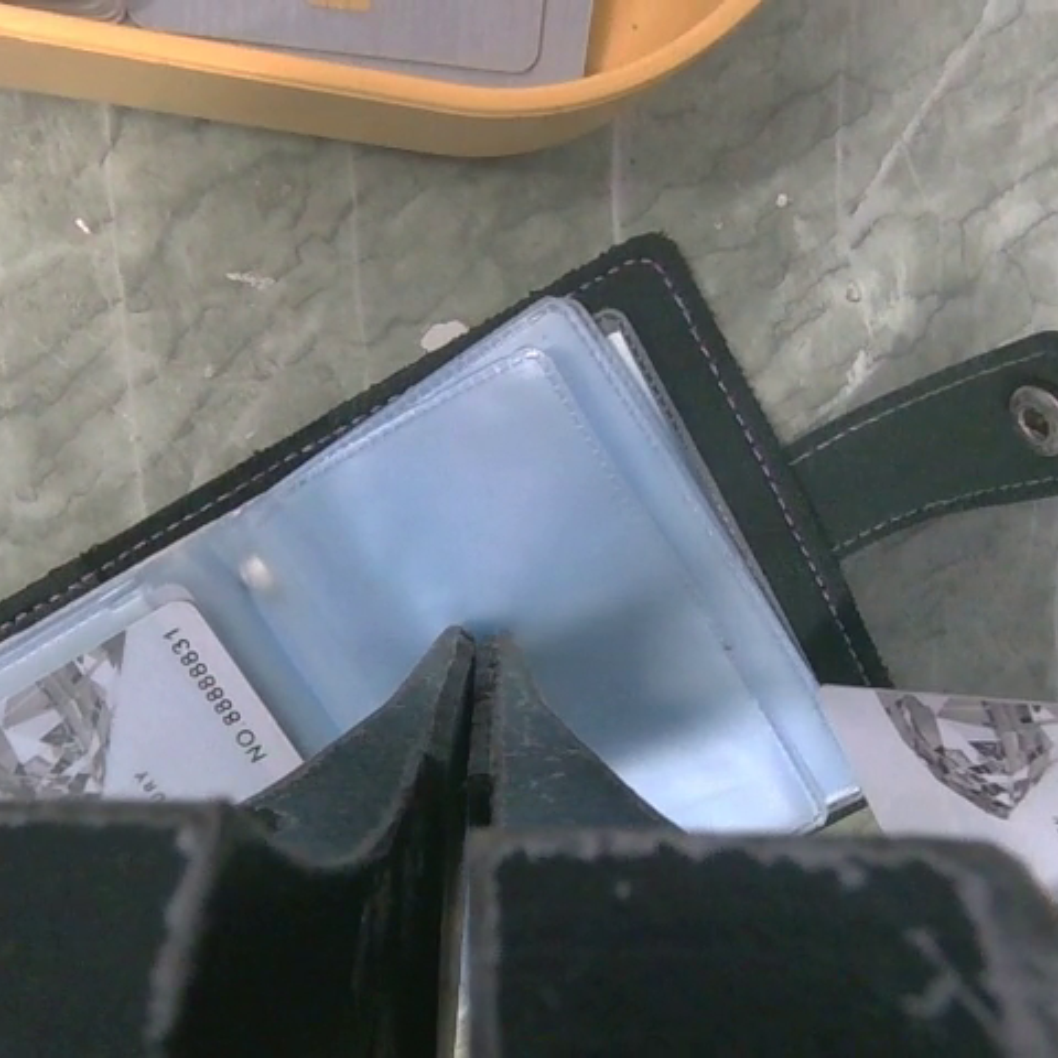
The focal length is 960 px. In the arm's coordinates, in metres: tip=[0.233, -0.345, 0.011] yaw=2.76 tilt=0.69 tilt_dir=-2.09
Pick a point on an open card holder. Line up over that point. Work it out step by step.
Open card holder: at (558, 508)
Spot straight below the gripper: (475, 633)
Gap right in the image ≈ 0.012 m
Gap up in the image ≈ 0.022 m
Image right, in the arm's axes = (cos(yaw), sin(yaw)) = (cos(2.76), sin(2.76)) = (-0.928, 0.372)
Image up, in the arm's axes = (-sin(yaw), cos(yaw)) = (-0.372, -0.928)
Move = gap right × image right + gap up × image up = 0.012 × (-0.928, 0.372) + 0.022 × (-0.372, -0.928) = (-0.019, -0.016) m
Goal = tip + move = (0.233, -0.345) + (-0.019, -0.016) = (0.214, -0.361) m
Distance to move = √((-0.019)² + (-0.016)²) = 0.025 m
Lined up already (within 0.02 m)? 0.025 ≥ 0.02, so no
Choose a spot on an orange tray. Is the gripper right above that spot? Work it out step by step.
Orange tray: at (250, 76)
Spot straight below the gripper: (475, 633)
Gap right in the image ≈ -0.027 m
Gap up in the image ≈ 0.075 m
Image right, in the arm's axes = (cos(yaw), sin(yaw)) = (cos(2.76), sin(2.76)) = (-0.928, 0.372)
Image up, in the arm's axes = (-sin(yaw), cos(yaw)) = (-0.372, -0.928)
Move = gap right × image right + gap up × image up = -0.027 × (-0.928, 0.372) + 0.075 × (-0.372, -0.928) = (-0.003, -0.080) m
Goal = tip + move = (0.233, -0.345) + (-0.003, -0.080) = (0.230, -0.425) m
Distance to move = √((-0.003)² + (-0.080)²) = 0.080 m
Lined up (within 0.02 m)? 0.080 ≥ 0.02, so no
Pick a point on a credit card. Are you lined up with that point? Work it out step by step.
Credit card: at (1030, 772)
Spot straight below the gripper: (475, 633)
Gap right in the image ≈ 0.072 m
Gap up in the image ≈ -0.010 m
Image right, in the arm's axes = (cos(yaw), sin(yaw)) = (cos(2.76), sin(2.76)) = (-0.928, 0.372)
Image up, in the arm's axes = (-sin(yaw), cos(yaw)) = (-0.372, -0.928)
Move = gap right × image right + gap up × image up = 0.072 × (-0.928, 0.372) + (-0.010) × (-0.372, -0.928) = (-0.063, 0.036) m
Goal = tip + move = (0.233, -0.345) + (-0.063, 0.036) = (0.170, -0.309) m
Distance to move = √((-0.063)² + 0.036²) = 0.073 m
Lined up (within 0.02 m)? 0.073 ≥ 0.02, so no
